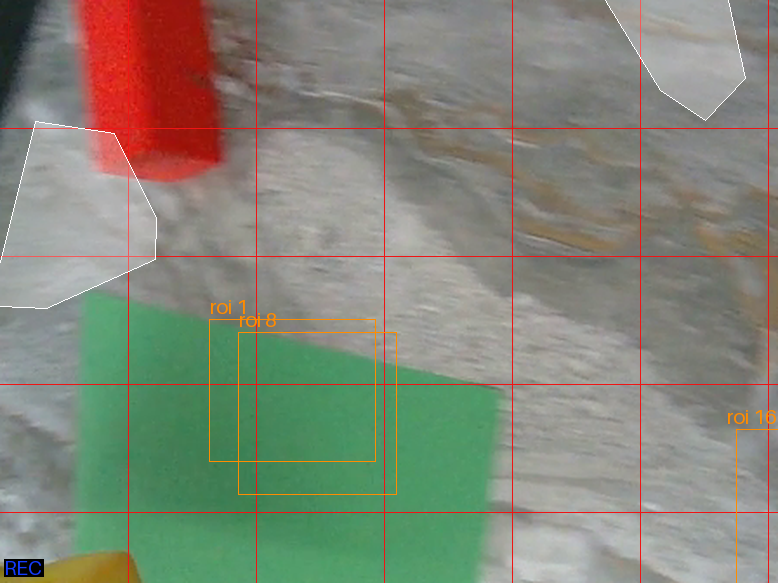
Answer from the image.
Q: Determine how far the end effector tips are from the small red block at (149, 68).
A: 18.5 centimeters
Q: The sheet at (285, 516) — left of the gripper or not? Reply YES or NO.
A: YES
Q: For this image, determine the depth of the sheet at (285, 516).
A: 21.9 centimeters
